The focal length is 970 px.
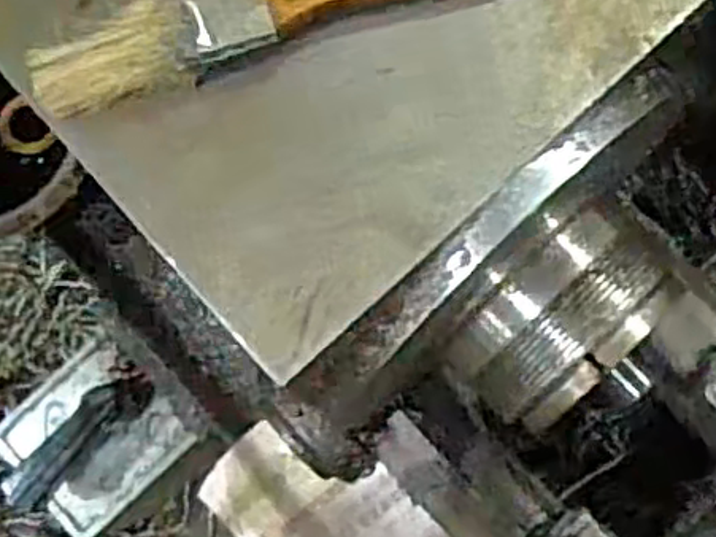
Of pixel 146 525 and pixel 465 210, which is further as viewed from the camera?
pixel 146 525

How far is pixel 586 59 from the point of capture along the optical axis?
0.794 feet

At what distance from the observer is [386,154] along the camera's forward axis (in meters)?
0.241

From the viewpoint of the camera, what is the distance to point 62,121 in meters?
0.245

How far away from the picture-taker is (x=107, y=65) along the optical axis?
0.796 ft

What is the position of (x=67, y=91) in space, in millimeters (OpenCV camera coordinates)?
(-72, -44, 243)

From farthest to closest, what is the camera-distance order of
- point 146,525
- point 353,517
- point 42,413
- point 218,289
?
point 146,525
point 42,413
point 353,517
point 218,289

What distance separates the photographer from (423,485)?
39.4 cm

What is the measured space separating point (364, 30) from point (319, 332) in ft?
0.251

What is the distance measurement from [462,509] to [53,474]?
27.6 centimetres

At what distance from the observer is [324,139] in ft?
0.796

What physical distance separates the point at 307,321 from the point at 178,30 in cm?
7.8

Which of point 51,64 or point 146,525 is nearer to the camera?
point 51,64

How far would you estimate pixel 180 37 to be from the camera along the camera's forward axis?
0.239m

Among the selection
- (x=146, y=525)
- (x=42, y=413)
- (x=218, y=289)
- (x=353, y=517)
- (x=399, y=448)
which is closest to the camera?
(x=218, y=289)

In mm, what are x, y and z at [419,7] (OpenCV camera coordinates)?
(16, -66, 243)

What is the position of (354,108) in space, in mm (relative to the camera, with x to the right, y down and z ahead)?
(-1, -40, 243)

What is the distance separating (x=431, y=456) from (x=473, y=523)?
0.031 meters

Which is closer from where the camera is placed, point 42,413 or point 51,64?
point 51,64

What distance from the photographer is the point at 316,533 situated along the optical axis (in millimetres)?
513

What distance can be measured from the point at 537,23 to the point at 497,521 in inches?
8.58

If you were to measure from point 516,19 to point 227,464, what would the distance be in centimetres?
36.2

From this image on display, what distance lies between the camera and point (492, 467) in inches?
15.61
